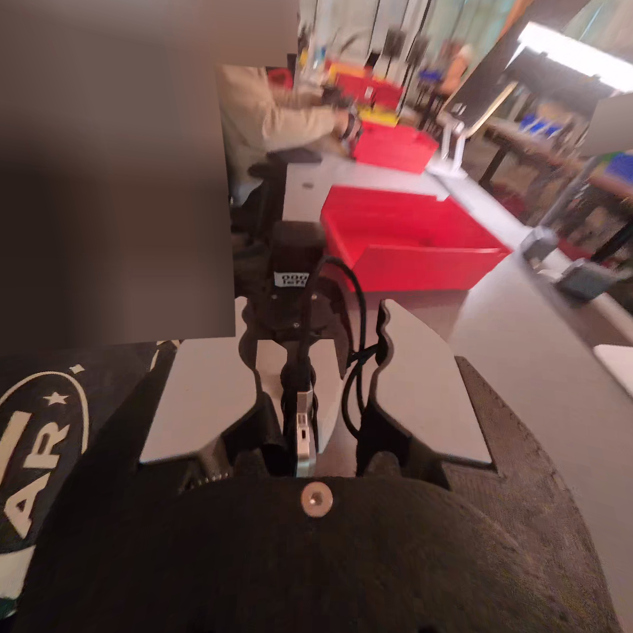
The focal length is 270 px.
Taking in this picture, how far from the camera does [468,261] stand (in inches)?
17.94

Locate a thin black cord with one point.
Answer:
(363, 323)

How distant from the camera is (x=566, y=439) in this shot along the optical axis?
346mm

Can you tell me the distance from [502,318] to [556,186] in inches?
133.30

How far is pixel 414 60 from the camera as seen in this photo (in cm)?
350.7

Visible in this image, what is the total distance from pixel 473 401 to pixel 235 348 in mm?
76

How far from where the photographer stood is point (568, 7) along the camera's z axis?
0.781m

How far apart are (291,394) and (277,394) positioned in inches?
0.43

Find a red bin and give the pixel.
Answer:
(411, 246)

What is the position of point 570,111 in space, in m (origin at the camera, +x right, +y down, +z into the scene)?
(0.576, -0.465, 0.601)

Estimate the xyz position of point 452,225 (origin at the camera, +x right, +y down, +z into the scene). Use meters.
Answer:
(0.295, -0.199, 0.578)

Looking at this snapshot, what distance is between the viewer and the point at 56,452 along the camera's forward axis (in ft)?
0.524

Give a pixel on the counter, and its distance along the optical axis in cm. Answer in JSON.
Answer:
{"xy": [530, 359], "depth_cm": 43.3}

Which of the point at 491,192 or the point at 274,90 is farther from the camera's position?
the point at 491,192

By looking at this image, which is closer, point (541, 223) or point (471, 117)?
point (541, 223)

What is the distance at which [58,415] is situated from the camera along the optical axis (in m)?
0.168

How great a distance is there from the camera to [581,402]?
39.2 cm

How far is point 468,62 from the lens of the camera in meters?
3.394

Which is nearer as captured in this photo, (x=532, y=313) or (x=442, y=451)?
(x=442, y=451)

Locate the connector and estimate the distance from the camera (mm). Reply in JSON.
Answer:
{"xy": [305, 421], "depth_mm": 182}

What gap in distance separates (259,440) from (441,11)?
279.70 inches
